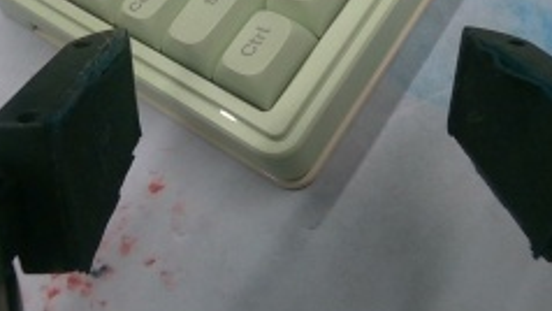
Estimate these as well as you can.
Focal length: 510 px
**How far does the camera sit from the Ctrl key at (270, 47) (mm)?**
121 millimetres

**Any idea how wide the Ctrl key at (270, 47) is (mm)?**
17 millimetres

